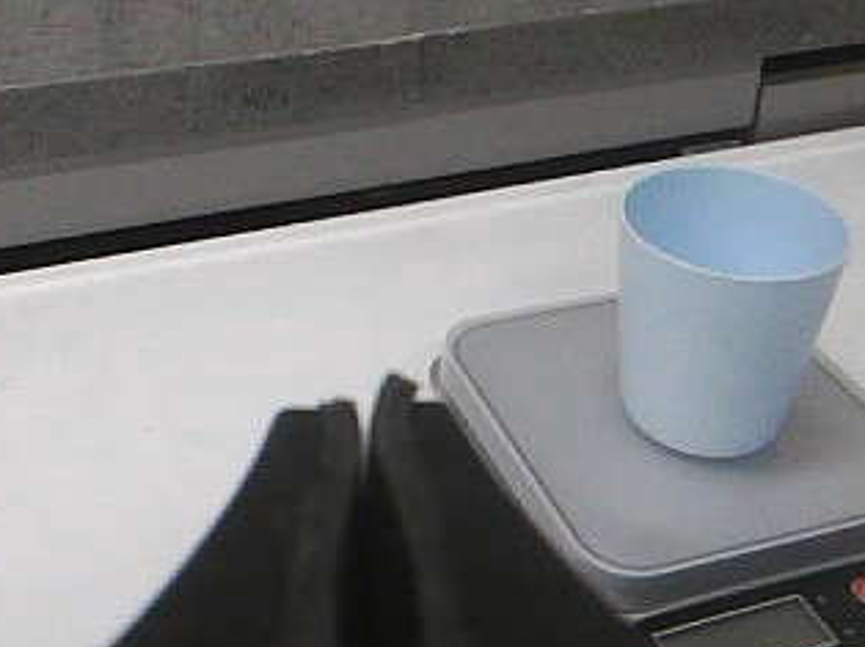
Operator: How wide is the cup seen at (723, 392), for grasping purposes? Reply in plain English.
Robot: Probably around 6.6 centimeters.
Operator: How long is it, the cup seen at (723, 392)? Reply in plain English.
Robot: I'd guess 10.1 centimeters.
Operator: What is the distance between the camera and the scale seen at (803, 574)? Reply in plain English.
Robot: About 44.9 centimeters from the camera.
